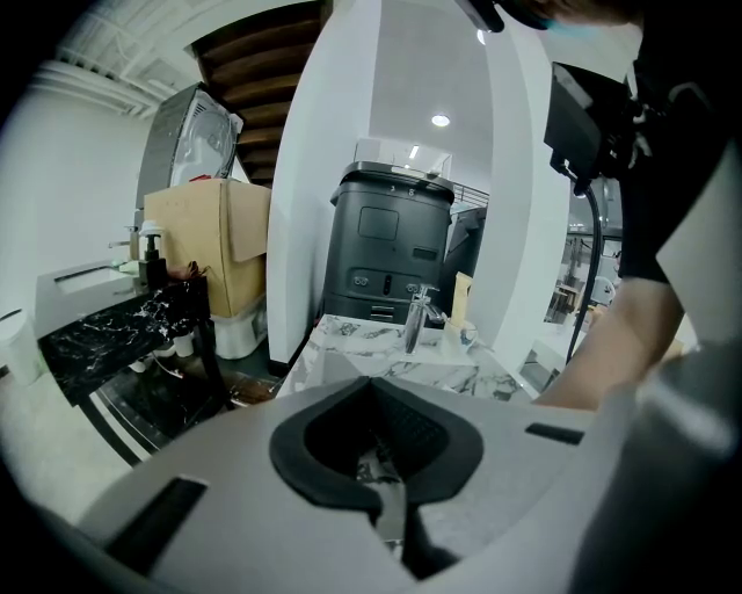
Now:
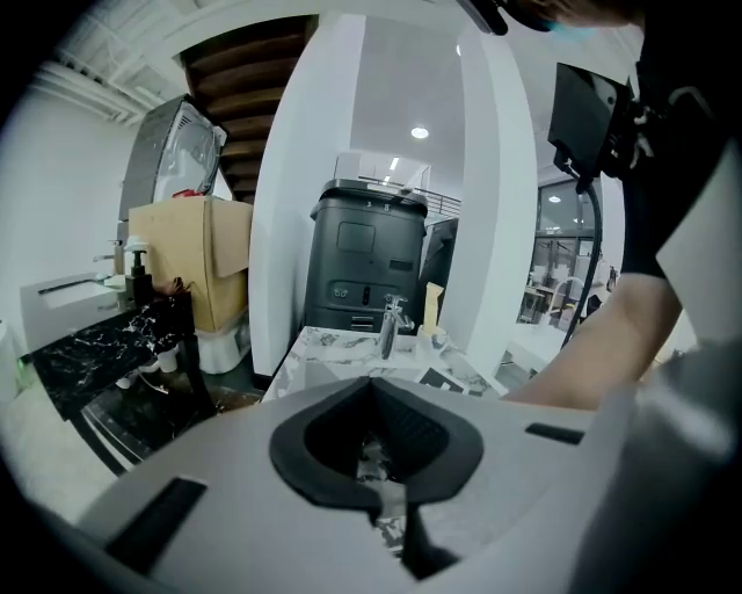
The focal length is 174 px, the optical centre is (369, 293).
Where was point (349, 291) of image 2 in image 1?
[370, 280]
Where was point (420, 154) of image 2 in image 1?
[441, 143]
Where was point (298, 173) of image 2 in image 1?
[318, 157]
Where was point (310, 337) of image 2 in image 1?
[329, 325]
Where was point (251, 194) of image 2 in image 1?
[268, 181]
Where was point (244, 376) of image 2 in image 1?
[259, 362]
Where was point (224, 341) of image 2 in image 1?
[240, 327]
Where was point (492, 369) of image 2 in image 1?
[515, 368]
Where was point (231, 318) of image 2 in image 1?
[248, 304]
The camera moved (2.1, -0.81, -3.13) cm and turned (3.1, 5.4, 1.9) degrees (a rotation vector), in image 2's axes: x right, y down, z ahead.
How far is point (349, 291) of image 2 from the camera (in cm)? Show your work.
Same point in image 1: (370, 280)
Lens distortion: small
Without the rotation = (370, 280) rotated by (-3.1, -5.4, -1.9) degrees = (353, 290)
Shift in x = 353 - 349 = 4 px, too small to triangulate
Depth ~ 77.5 cm
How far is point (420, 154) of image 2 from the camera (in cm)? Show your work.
Same point in image 1: (441, 143)
Lens distortion: too large to triangulate
Depth ~ 472.2 cm
